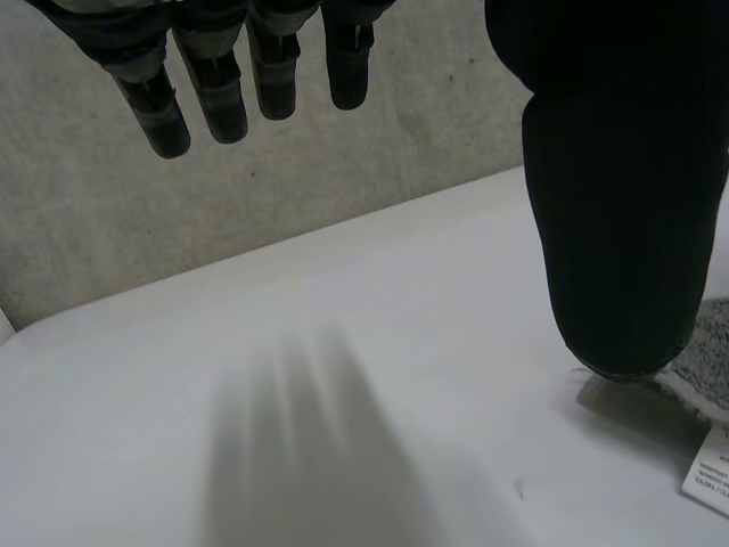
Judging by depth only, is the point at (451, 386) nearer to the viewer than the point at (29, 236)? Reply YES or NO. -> YES.
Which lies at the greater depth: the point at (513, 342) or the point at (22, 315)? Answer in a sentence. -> In terms of distance to the camera, between the point at (513, 342) and the point at (22, 315) the larger belongs to the point at (22, 315).
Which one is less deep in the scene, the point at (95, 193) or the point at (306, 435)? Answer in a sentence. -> Of the point at (95, 193) and the point at (306, 435), nearest the camera position is the point at (306, 435).
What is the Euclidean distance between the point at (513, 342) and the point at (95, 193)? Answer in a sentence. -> The segment joining the point at (513, 342) and the point at (95, 193) has a length of 54.8 cm.
